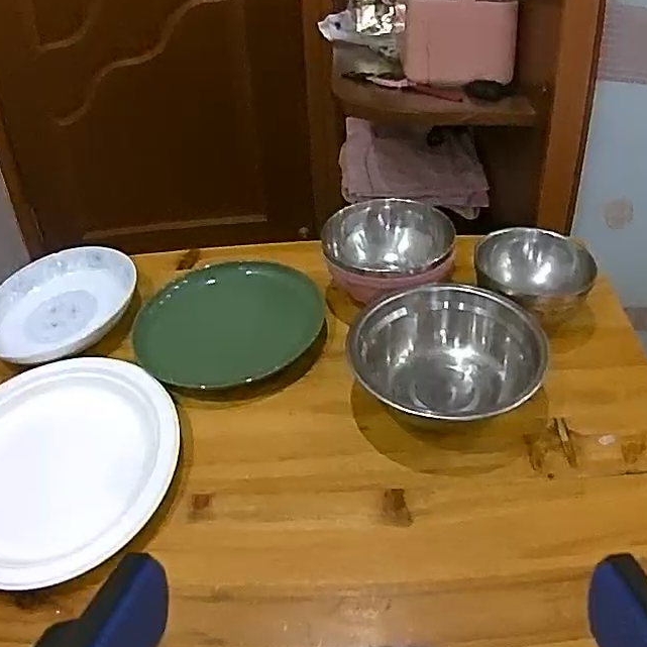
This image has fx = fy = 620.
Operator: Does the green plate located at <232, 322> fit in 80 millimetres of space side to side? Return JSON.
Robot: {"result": false}
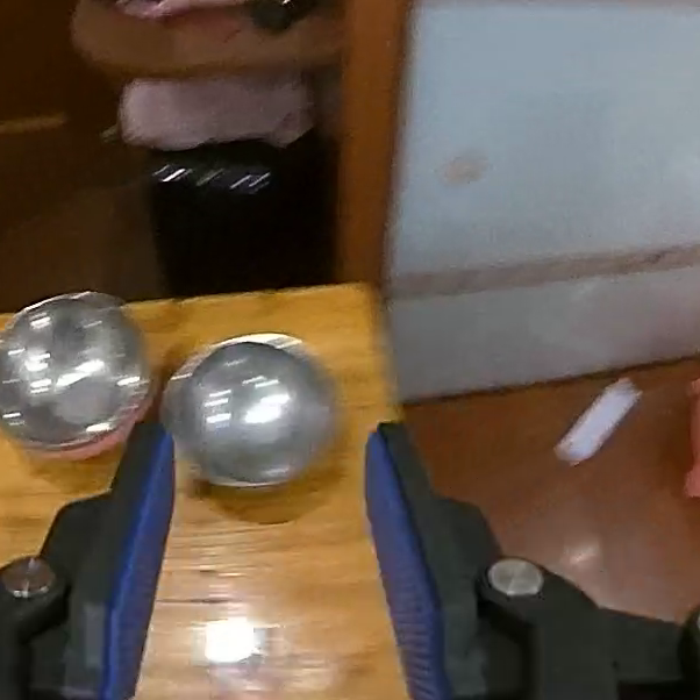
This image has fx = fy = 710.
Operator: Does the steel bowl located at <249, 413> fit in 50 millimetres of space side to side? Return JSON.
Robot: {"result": false}
